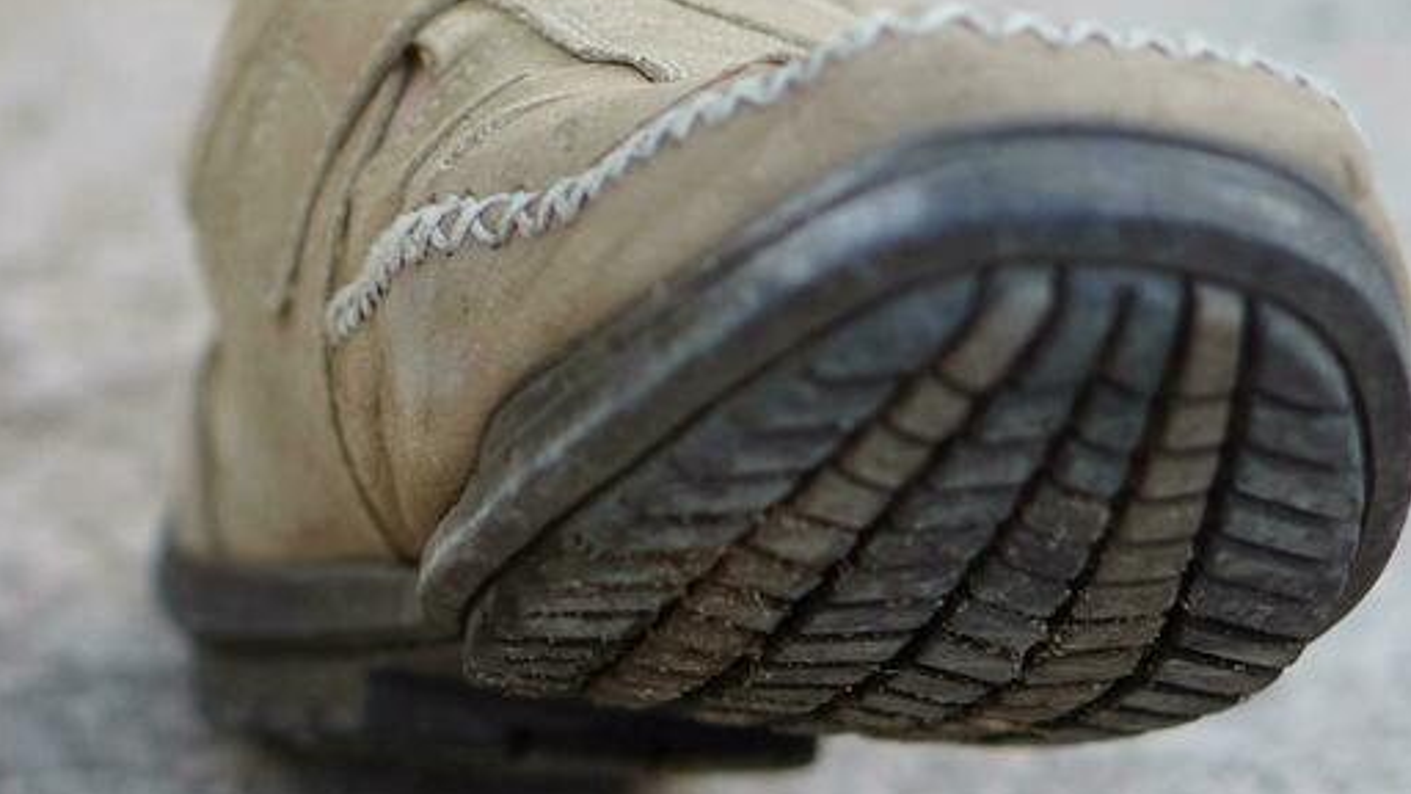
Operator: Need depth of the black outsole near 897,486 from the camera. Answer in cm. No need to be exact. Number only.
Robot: 56
